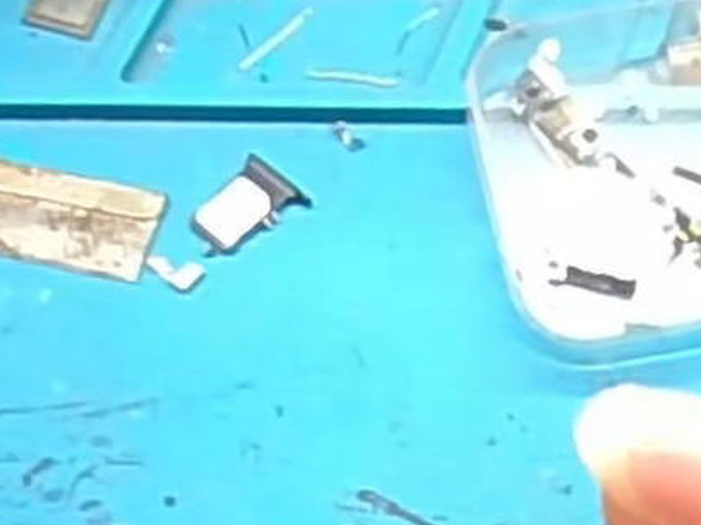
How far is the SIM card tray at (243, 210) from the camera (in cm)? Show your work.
Endpoints: (283, 174), (211, 251)
Physical span ≈ 2.0 cm
Span in the image = √((283 - 211)² + (251 - 174)²) = 105 px
Focal length ≈ 1310 px
Distance from the camera = focal length × physical span / span in the image = 1310 × 2.0 / 105 = 25.0 cm
